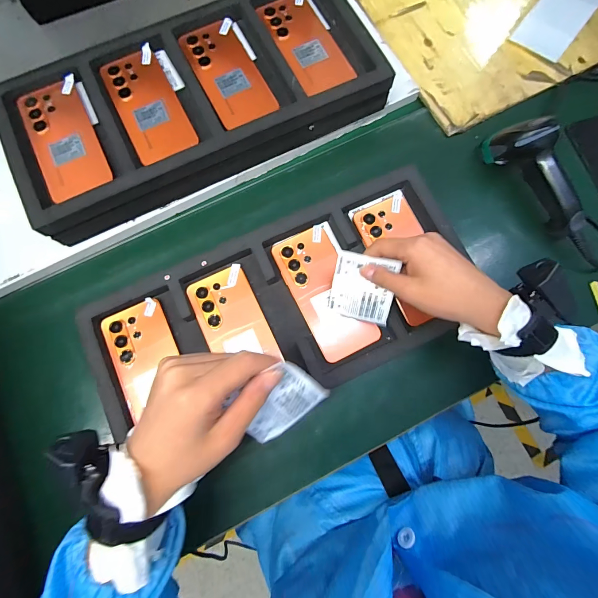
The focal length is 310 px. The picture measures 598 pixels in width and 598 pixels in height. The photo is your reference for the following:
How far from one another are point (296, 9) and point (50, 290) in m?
0.52

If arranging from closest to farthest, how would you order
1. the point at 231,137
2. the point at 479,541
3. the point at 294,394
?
the point at 294,394
the point at 479,541
the point at 231,137

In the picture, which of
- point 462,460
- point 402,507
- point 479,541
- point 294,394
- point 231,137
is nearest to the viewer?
point 294,394

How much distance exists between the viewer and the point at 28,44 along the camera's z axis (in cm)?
49.9

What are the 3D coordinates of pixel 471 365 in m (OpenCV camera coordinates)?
(0.216, 0.083, 0.392)

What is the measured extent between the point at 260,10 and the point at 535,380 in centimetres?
58.5

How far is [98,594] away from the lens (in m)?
0.24

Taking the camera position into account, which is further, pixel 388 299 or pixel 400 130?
pixel 400 130

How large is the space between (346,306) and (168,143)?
0.30m

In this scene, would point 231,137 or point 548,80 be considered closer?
point 231,137

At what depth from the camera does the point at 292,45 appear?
42.9 centimetres

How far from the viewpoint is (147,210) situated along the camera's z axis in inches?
16.81

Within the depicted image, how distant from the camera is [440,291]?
1.008 feet

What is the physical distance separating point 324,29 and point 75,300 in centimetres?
50.9

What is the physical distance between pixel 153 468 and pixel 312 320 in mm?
234

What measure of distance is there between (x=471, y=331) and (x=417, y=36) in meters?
0.49

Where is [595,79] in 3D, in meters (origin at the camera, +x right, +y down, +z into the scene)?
(0.462, -0.342, 0.488)

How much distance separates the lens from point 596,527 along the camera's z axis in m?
0.23

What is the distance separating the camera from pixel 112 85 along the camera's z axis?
0.41 m

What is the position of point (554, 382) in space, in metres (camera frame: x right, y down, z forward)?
(0.257, 0.084, 0.316)

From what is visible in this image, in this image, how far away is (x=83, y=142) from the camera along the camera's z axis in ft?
1.30

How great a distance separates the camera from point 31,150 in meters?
0.39

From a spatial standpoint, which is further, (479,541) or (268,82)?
(268,82)
